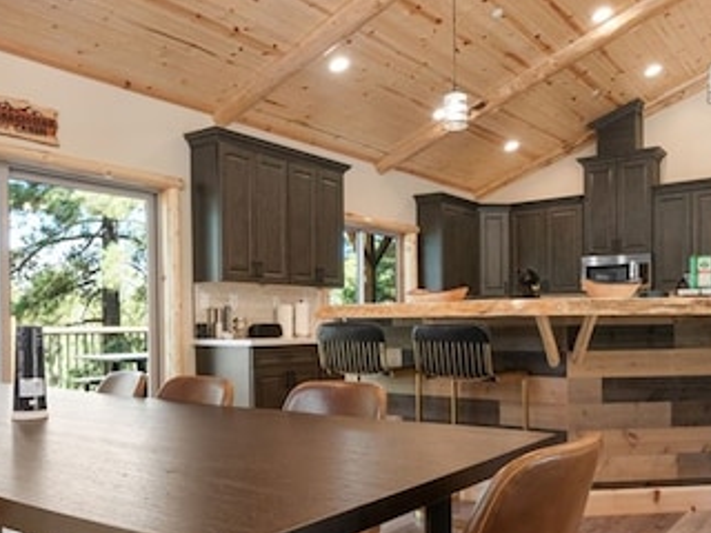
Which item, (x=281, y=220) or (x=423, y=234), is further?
(x=423, y=234)

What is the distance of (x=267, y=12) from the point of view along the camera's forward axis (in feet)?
15.0

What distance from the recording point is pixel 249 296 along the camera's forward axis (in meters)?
5.74

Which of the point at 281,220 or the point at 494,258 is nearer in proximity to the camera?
the point at 281,220

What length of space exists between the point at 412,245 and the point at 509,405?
13.1 ft

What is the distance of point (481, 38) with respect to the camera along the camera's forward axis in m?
5.59

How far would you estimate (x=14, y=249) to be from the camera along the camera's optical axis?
4.30 m

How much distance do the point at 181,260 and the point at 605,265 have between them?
4.50 metres

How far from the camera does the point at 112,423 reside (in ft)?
5.86

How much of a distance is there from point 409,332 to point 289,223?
1865mm

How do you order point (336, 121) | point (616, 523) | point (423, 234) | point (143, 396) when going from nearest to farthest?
1. point (143, 396)
2. point (616, 523)
3. point (336, 121)
4. point (423, 234)

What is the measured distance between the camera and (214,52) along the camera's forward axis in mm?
4794

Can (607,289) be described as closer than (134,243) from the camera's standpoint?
Yes

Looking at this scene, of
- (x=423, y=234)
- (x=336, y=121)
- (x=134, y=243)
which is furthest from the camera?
(x=423, y=234)

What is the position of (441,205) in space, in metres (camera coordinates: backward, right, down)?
(-7.52, 0.93, -0.64)

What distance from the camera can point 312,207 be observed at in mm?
5843

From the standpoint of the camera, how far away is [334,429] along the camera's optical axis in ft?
5.40

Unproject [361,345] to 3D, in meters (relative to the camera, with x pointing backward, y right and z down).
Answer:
(-3.58, 0.03, 0.43)

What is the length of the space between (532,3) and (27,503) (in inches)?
208

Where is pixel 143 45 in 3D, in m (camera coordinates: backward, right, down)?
(-4.50, -1.37, -1.41)

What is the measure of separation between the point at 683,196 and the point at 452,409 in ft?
14.8

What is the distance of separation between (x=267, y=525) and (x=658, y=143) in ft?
25.5

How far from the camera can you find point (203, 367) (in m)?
5.15
